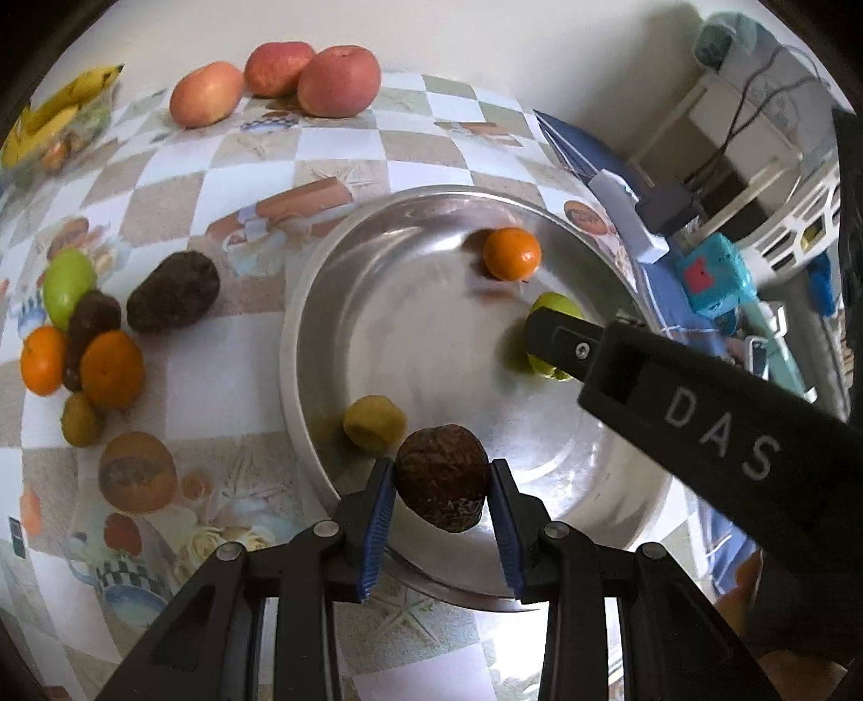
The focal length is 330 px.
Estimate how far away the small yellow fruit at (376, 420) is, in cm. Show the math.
Actual span ≈ 2.3 cm
Opposite edges: (354, 443), (393, 404)
Apparent span = √((393 - 354)² + (443 - 404)²) = 55 px
Distance = focal length · actual span / apparent span = 330 · 2.3 / 55 = 13.8 cm
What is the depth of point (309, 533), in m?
0.073
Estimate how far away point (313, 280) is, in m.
0.130
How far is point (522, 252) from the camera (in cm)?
18.5
